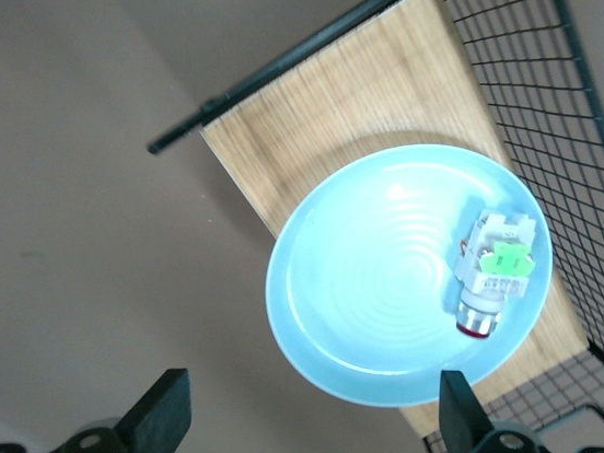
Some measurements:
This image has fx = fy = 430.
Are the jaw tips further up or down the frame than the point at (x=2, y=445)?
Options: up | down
up
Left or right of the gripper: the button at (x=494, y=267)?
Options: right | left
right
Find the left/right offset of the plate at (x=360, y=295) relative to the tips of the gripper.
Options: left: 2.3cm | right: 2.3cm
right: 2.3cm
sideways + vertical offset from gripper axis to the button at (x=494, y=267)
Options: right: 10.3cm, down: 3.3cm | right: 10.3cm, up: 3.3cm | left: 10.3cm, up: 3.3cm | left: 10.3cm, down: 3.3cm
right: 10.3cm, up: 3.3cm
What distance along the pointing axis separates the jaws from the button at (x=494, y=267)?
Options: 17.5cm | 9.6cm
9.6cm
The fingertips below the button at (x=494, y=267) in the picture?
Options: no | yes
yes
